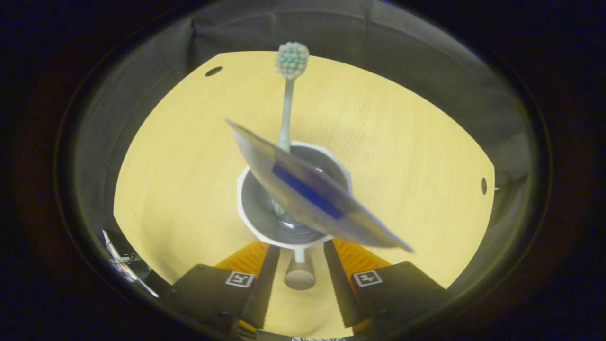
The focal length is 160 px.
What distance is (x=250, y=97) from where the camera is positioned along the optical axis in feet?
0.822

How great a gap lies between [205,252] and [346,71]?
51.9cm

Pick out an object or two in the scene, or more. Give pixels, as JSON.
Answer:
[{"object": "toothbrush", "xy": [286, 94]}, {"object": "cup", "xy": [257, 207]}, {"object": "toothpaste", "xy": [315, 196]}]

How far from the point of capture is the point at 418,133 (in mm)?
236

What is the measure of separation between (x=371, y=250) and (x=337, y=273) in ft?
0.522

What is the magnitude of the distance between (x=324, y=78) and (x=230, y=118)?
0.702 feet

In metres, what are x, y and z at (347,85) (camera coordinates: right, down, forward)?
(0.091, -0.211, 0.258)

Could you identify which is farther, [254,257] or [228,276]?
[254,257]

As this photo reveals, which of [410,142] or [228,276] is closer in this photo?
[228,276]

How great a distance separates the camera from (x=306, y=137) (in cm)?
23.2

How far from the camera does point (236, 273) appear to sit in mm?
66

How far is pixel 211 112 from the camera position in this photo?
0.245m

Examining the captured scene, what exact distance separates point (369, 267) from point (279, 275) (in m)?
0.182

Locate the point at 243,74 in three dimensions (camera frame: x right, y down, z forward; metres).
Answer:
(-0.145, -0.272, 0.268)

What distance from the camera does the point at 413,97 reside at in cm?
25.9

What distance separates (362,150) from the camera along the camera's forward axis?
22.8 cm

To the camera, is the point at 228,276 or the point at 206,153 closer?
the point at 228,276

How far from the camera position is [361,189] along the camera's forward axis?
21.5 centimetres
